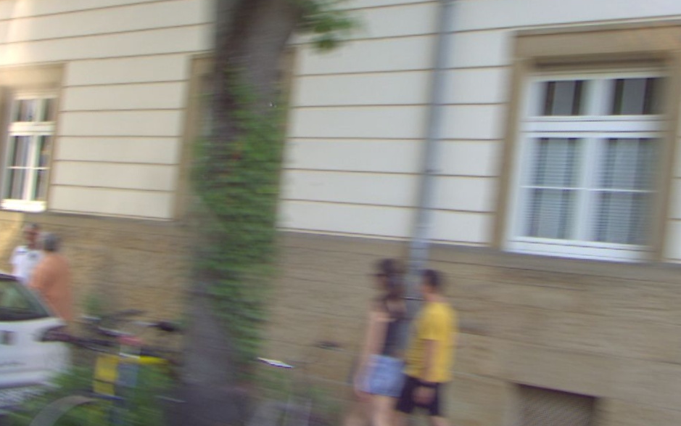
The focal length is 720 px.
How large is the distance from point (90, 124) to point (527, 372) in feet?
21.2

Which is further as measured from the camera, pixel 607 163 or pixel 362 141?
pixel 362 141

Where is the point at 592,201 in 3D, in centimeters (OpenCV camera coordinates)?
(227, -10, 647)

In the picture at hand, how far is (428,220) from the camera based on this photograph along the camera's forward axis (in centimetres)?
688

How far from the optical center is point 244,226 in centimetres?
444

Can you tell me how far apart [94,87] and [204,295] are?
19.9 feet

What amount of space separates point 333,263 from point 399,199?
930 mm

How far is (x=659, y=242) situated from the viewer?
19.5ft

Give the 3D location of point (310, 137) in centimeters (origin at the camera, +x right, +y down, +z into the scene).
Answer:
(-32, -77, 782)

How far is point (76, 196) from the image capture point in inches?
376

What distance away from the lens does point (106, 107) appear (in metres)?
9.47

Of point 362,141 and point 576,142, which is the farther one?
point 362,141

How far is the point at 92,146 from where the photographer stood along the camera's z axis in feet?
31.1

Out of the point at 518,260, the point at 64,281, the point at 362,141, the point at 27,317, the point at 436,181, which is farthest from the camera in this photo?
the point at 64,281

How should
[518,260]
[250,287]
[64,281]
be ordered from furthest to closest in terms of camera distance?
[64,281]
[518,260]
[250,287]

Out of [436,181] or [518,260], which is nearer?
[518,260]

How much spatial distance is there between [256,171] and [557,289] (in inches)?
124

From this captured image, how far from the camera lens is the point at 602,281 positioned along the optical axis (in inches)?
239

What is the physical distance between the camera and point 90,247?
9.22 meters

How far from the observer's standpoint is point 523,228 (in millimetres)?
6738

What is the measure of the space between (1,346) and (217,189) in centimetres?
232

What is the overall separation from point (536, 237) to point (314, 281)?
7.47 feet

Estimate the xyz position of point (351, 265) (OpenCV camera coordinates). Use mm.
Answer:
(117, 515, 7289)
